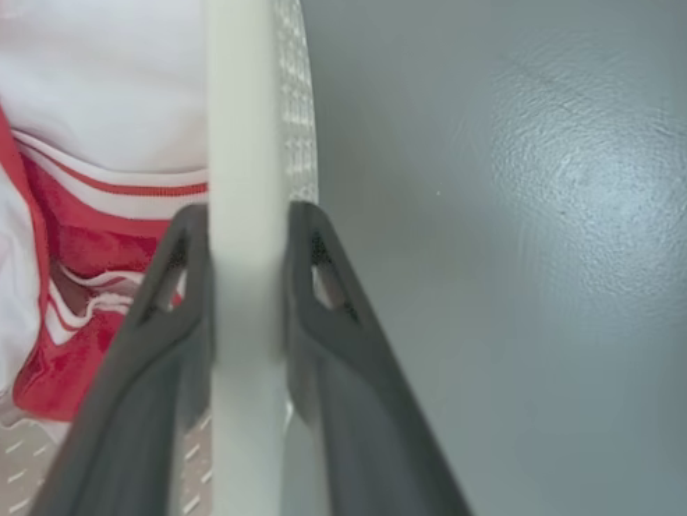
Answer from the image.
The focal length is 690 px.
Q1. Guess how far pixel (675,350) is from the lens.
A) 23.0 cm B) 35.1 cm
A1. A) 23.0 cm

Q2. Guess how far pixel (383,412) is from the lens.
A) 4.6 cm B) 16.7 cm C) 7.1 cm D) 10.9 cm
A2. C) 7.1 cm

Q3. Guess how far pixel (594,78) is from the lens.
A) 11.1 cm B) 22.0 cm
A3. B) 22.0 cm

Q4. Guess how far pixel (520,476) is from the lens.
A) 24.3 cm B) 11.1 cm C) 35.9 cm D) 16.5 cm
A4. A) 24.3 cm

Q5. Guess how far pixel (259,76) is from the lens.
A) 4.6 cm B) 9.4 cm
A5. B) 9.4 cm

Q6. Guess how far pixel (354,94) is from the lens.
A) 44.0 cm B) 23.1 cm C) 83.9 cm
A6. B) 23.1 cm

